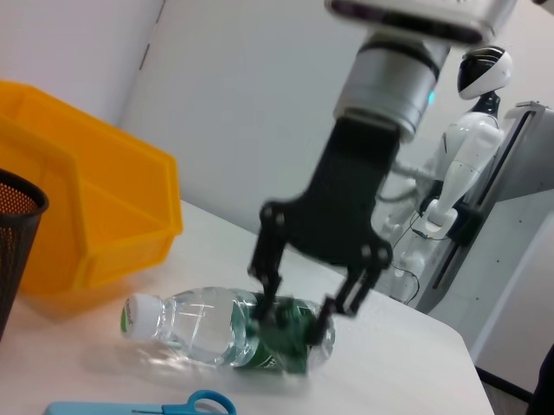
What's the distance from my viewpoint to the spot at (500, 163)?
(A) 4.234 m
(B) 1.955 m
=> (B)
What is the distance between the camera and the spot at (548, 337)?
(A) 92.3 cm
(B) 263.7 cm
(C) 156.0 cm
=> (B)
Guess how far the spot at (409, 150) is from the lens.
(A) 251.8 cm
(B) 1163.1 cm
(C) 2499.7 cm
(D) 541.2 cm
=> (A)
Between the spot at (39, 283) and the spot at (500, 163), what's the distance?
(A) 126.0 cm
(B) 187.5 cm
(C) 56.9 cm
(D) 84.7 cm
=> (B)
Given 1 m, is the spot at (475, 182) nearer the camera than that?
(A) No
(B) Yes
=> (A)
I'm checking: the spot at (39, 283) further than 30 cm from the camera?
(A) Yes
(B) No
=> (A)
